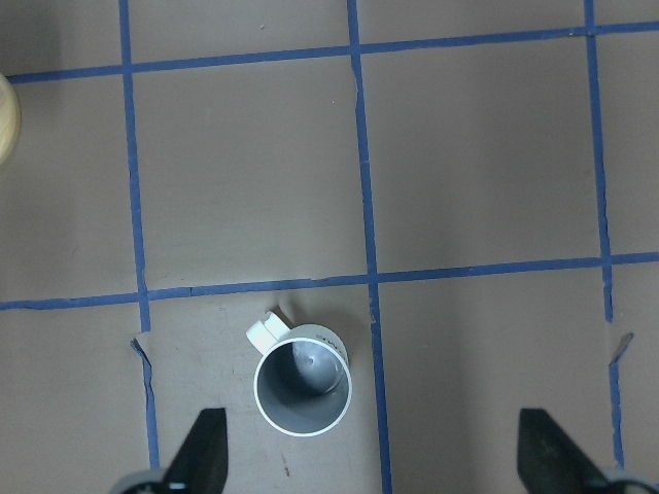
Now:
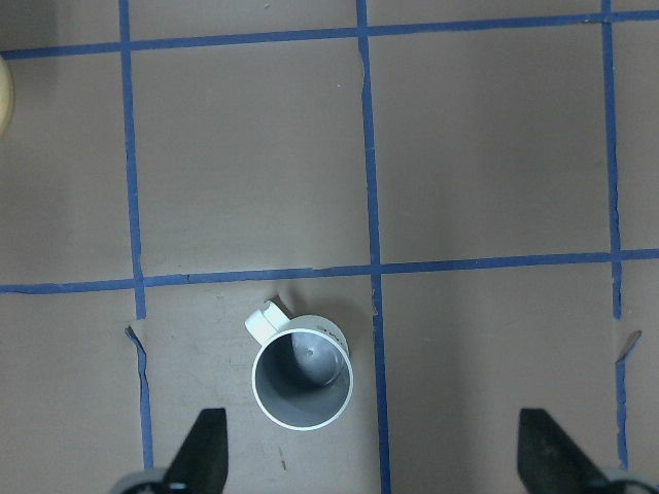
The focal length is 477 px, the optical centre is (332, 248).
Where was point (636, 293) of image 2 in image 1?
[627, 297]
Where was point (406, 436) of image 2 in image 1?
[406, 441]
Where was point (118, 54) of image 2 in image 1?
[120, 76]
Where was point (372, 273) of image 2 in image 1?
[369, 282]
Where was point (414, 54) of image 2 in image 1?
[405, 70]
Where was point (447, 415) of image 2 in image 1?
[445, 419]
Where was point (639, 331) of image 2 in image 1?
[631, 334]
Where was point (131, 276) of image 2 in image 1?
[135, 290]
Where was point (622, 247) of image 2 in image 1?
[611, 252]
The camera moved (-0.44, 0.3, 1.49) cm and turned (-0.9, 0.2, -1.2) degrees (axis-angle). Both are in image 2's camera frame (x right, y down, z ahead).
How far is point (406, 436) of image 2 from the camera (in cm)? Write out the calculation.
Match in image 1: (406, 441)
Lens distortion: small
With the camera's turn undone = (406, 441) rotated by (0.9, -0.2, 1.2) degrees = (400, 434)
Shift in x = 400 - 406 = -6 px, too small to triangulate
Depth by eye ≈ 48.4 cm
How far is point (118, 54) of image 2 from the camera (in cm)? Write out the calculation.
Match in image 1: (120, 76)
Lens distortion: small
With the camera's turn undone = (120, 76) rotated by (0.9, -0.2, 1.2) degrees = (121, 63)
Shift in y = 63 - 54 = 9 px, too small to triangulate
Depth by eye ≈ 48.2 cm
